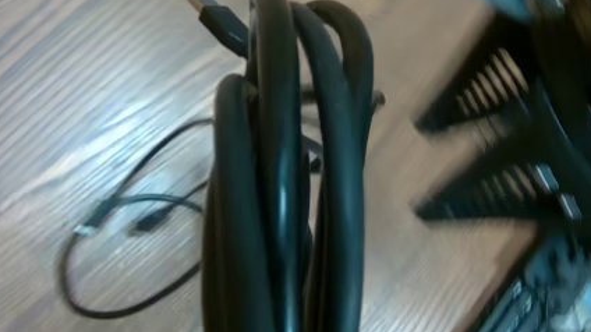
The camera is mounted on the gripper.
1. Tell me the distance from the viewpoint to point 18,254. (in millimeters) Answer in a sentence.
Seen from the camera, point 18,254 lies at a depth of 342 millimeters.
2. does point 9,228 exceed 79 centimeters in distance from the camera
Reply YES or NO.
NO
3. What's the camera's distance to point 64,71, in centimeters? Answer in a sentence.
In camera coordinates, point 64,71 has a depth of 37.5 centimeters.
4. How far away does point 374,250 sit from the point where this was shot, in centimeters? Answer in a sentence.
From the viewpoint of this photo, point 374,250 is 42.8 centimeters away.
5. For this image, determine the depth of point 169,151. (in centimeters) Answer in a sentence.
Seen from the camera, point 169,151 lies at a depth of 38.9 centimeters.
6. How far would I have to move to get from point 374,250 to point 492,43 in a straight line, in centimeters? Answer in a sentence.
Point 374,250 and point 492,43 are 26.5 centimeters apart.
